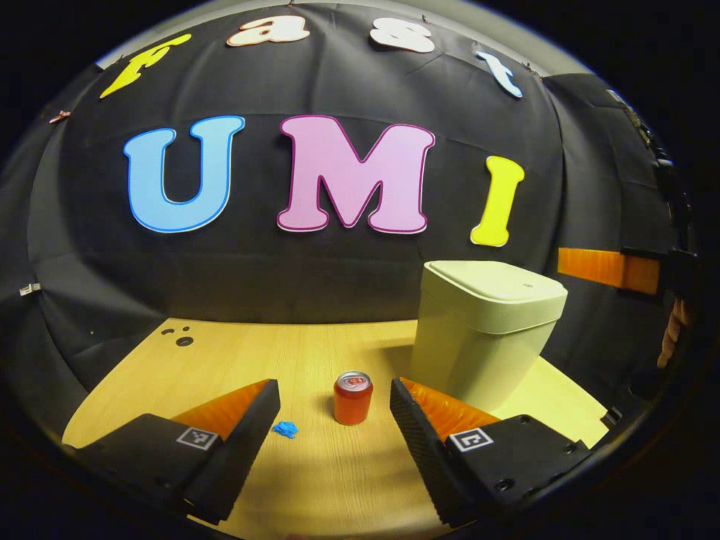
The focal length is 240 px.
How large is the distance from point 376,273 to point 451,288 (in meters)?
0.339

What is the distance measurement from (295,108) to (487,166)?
53.2cm

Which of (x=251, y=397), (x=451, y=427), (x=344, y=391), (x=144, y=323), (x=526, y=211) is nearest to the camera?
(x=451, y=427)

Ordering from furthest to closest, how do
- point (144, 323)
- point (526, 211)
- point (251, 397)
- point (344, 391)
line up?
point (526, 211) > point (144, 323) > point (344, 391) > point (251, 397)

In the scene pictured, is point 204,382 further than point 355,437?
Yes

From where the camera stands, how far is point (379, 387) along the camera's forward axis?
0.450m

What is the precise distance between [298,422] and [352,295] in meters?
0.392

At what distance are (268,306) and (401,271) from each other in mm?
375

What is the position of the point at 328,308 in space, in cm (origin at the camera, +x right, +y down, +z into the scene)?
(-8.6, 12.0, 64.4)

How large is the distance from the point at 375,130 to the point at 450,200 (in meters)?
0.273

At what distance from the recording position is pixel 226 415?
8.4 cm

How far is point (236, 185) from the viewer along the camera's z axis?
0.459 m

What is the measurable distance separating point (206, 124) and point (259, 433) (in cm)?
64.4

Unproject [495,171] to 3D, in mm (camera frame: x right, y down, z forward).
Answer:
(403, -325, 567)

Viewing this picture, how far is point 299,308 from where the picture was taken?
2.056 feet

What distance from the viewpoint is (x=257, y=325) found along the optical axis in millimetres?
641

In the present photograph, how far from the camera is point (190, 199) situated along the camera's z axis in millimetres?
432

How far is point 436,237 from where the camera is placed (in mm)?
603

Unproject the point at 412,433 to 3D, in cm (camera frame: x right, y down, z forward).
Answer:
(3.0, 9.5, 9.5)

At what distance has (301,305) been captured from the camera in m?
0.624

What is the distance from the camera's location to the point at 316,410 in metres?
0.371

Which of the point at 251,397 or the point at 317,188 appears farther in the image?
the point at 317,188
